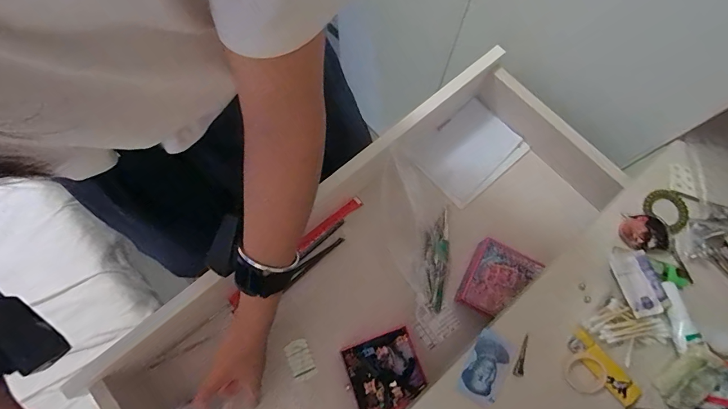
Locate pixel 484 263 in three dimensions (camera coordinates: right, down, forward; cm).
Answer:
(16.0, 7.8, 49.3)

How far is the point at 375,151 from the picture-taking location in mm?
552

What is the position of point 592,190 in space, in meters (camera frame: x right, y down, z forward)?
(0.334, -0.020, 0.545)

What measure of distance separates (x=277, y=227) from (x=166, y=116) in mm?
123

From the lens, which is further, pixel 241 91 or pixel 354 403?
pixel 354 403

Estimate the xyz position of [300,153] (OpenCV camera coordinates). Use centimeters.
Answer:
(-5.0, -4.1, 29.4)

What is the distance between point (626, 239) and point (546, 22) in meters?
0.280

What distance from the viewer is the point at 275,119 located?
280 mm

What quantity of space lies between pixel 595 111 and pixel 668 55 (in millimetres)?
142

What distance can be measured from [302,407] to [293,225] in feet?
0.927

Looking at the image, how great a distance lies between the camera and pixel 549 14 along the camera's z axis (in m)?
0.451

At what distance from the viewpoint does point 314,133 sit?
0.935 feet

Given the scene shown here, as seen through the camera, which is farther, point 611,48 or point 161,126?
point 611,48

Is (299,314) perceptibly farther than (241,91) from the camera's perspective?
Yes

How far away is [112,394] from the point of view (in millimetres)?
410

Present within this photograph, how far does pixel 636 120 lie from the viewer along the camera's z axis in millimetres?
454

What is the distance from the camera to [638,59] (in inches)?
15.29

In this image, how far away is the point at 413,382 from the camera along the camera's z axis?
47.0 cm

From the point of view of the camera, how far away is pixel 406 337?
483mm

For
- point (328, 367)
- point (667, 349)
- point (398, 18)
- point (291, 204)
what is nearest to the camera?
point (291, 204)

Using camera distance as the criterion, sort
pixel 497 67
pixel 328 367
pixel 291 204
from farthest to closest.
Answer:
pixel 497 67 > pixel 328 367 > pixel 291 204

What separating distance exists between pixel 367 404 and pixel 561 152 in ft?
1.444

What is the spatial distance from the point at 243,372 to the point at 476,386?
0.247m
